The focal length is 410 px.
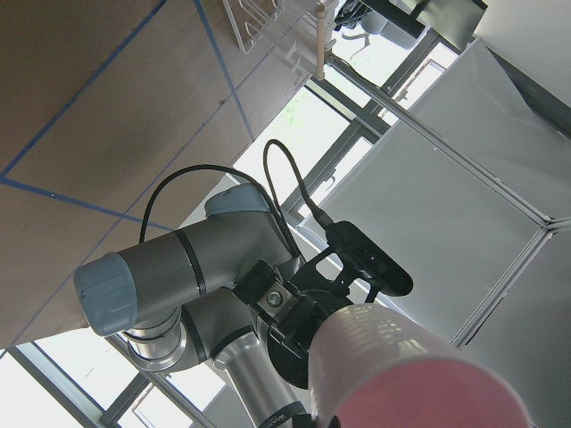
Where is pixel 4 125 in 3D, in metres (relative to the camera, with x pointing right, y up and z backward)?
(-0.356, 0.115, -0.522)

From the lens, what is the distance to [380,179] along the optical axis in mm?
2646

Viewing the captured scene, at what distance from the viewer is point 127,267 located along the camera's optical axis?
0.415 m

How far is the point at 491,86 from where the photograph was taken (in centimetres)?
278.8

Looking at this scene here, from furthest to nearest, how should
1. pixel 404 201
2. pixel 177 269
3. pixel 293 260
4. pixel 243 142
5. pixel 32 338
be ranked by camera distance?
pixel 404 201 → pixel 243 142 → pixel 32 338 → pixel 293 260 → pixel 177 269

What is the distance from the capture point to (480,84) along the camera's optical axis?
280.0cm

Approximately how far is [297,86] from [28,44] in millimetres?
965

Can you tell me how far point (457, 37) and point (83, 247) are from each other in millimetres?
1135

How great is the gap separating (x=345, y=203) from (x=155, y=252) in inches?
89.47

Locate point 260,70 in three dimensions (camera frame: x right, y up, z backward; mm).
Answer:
(-65, 367, -1045)

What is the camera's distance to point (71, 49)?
52.9cm

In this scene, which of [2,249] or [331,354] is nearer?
[331,354]

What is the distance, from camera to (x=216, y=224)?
480mm

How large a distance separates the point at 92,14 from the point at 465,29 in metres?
0.933

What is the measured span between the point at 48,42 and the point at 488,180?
1.251 meters

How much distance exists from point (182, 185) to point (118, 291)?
0.769 m

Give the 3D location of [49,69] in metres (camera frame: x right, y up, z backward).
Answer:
(-0.299, 0.185, -0.522)

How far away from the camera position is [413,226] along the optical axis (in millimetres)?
2592

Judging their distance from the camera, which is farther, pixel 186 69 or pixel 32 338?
pixel 32 338

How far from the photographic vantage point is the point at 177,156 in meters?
0.994

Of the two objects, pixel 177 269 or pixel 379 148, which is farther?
pixel 379 148

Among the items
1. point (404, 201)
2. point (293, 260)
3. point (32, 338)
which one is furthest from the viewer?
point (404, 201)

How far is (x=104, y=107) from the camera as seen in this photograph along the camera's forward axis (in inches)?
25.90
